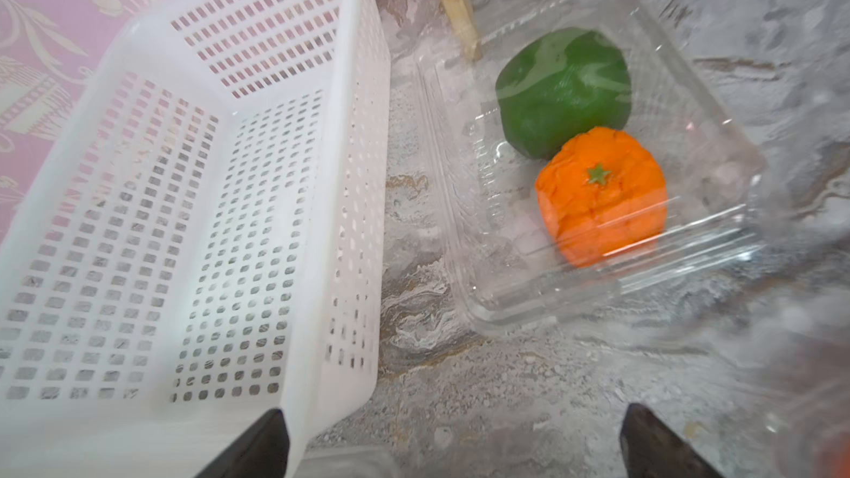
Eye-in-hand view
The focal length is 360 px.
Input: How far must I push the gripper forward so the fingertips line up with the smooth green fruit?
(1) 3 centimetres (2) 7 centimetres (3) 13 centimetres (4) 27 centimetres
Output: 3
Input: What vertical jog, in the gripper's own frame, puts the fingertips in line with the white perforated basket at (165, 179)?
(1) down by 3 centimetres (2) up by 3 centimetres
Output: 1
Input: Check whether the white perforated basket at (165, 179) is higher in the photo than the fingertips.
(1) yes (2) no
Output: 1
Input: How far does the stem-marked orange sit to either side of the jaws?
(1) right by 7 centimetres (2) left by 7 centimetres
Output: 1
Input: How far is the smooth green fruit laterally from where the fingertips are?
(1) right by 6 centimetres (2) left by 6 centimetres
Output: 1
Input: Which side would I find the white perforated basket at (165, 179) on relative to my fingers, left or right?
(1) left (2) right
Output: 1
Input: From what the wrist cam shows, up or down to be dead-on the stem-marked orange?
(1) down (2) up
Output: 2
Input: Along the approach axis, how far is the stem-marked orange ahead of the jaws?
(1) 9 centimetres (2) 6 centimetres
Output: 1
